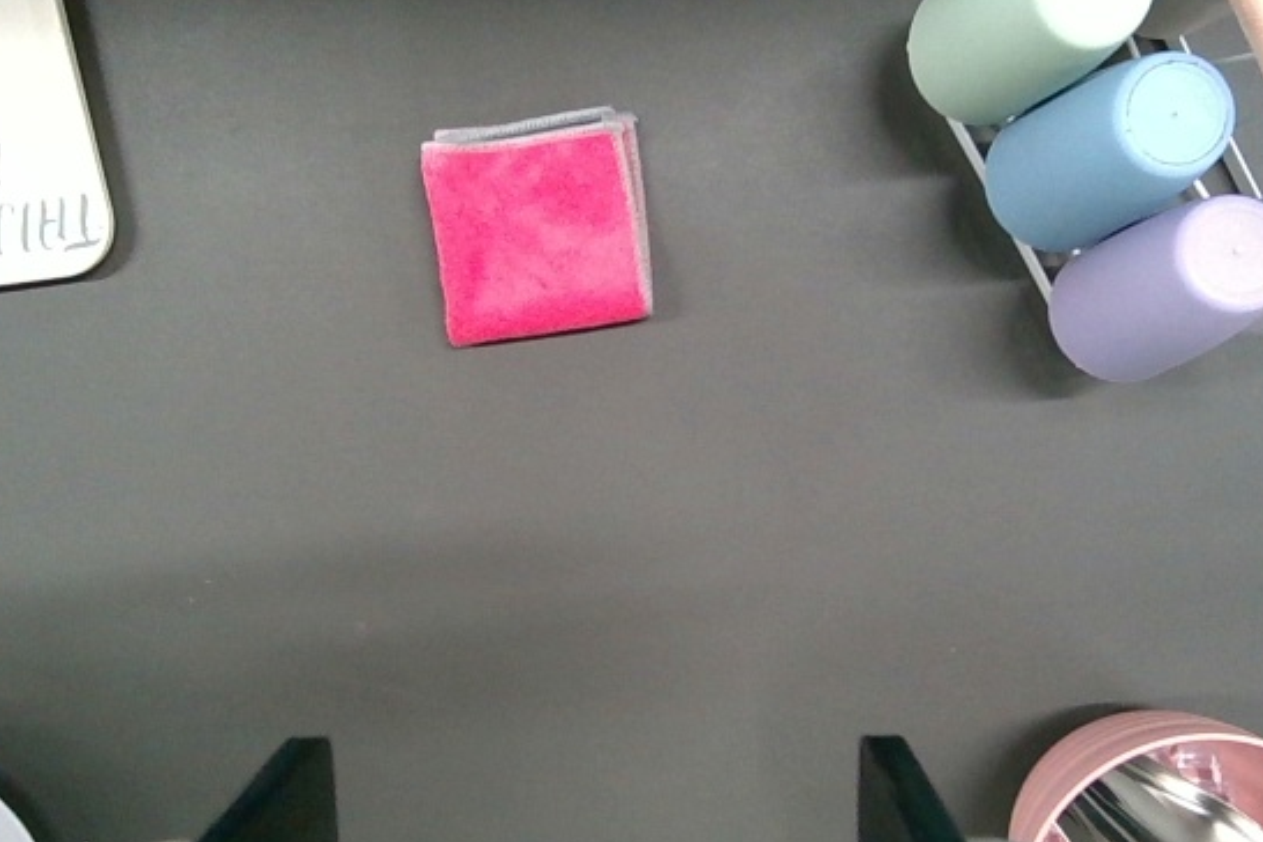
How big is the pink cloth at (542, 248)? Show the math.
Actual span ≈ 12.0 cm
Edges: (526, 124), (554, 333)
Span in pixels = √((554 − 526)² + (333 − 124)²) = 211 px
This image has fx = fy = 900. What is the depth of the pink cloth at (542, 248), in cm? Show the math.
Distance from the camera = focal length × actual span ÷ span in pixels = 900 × 12.0 ÷ 211 = 51.2 cm
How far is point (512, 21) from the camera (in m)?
0.508
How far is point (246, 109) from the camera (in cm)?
51.8
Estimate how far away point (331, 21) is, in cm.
50.8
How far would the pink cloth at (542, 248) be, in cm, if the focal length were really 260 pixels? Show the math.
Distance from the camera = focal length × actual span ÷ span in pixels = 260 × 12.0 ÷ 211 = 14.8 cm
